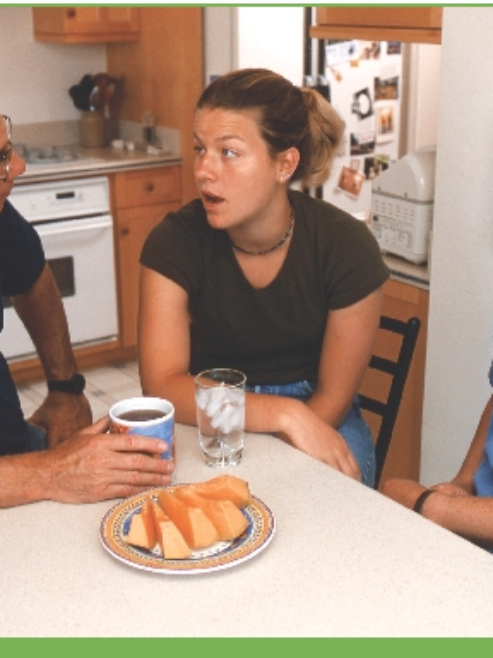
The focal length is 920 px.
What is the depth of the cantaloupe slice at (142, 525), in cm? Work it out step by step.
Opposite edges: (151, 497), (132, 546)
Physical size ~ 7.0 cm
Size in pixels = sqrt((151 - 132)**2 + (546 - 497)**2) = 53 px
Depth = focal length * physical size / size in pixels = 920 * 7.0 / 53 = 121.5 cm
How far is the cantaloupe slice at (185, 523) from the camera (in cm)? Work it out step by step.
Opposite edges: (168, 490), (208, 546)
Physical size ~ 9.1 cm
Size in pixels = sqrt((208 - 168)**2 + (546 - 490)**2) = 69 px
Depth = focal length * physical size / size in pixels = 920 * 9.1 / 69 = 121.3 cm
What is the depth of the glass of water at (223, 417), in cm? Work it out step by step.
Opposite edges: (220, 368), (220, 466)
Physical size ~ 15.7 cm
Size in pixels = 466 - 368 = 98 px
Depth = focal length * physical size / size in pixels = 920 * 15.7 / 98 = 147.4 cm
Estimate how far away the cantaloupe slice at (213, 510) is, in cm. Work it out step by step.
Opposite edges: (188, 485), (240, 536)
Physical size ~ 9.9 cm
Size in pixels = sqrt((240 - 188)**2 + (536 - 485)**2) = 73 px
Depth = focal length * physical size / size in pixels = 920 * 9.9 / 73 = 124.8 cm
